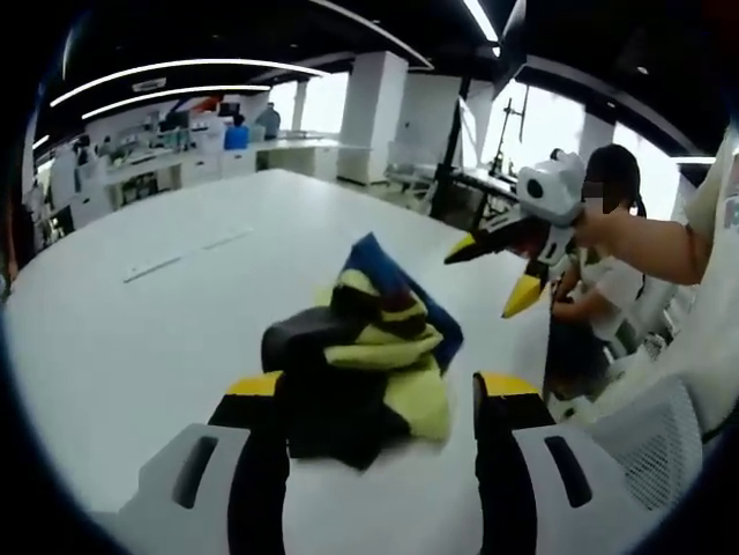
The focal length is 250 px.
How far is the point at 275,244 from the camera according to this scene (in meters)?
0.43

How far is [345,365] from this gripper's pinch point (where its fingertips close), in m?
0.08

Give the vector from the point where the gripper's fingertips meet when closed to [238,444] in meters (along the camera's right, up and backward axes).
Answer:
(-0.040, -0.002, 0.074)

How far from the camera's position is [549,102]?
2.48 metres

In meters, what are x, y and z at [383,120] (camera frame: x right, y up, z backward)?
(0.082, 2.568, -3.590)

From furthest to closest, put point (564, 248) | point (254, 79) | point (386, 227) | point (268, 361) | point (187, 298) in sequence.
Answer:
point (254, 79) > point (386, 227) > point (187, 298) > point (564, 248) > point (268, 361)

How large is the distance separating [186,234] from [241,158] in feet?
6.62

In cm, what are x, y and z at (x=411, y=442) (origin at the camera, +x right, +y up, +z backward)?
(2.8, -14.7, -17.2)

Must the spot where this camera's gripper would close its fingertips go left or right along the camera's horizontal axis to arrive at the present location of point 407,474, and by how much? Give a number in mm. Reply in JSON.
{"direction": "right", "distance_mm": 25}

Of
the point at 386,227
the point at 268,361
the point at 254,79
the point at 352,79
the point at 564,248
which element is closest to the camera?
the point at 268,361

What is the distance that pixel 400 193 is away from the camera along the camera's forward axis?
353.1 cm

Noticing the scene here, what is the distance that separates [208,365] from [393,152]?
4.03 m

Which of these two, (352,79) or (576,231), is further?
(352,79)

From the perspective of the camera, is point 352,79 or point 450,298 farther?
point 352,79

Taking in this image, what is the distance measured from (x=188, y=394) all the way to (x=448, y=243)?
55.8 centimetres

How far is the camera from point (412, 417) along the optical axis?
0.558ft

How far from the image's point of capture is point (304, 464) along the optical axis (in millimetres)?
141

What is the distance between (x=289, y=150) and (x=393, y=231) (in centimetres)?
295.5

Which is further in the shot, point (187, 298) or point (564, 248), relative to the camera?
point (187, 298)

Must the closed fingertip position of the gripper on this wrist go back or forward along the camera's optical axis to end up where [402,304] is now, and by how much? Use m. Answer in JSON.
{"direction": "forward", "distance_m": 0.086}

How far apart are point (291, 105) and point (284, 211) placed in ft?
20.00

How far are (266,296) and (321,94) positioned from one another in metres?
5.83

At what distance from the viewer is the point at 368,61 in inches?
118.99

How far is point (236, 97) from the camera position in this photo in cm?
416.7

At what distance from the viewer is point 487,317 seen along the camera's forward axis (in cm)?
33.6

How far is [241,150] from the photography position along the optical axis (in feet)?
6.15

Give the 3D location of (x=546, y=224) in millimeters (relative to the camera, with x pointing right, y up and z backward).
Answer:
(204, 57, -242)
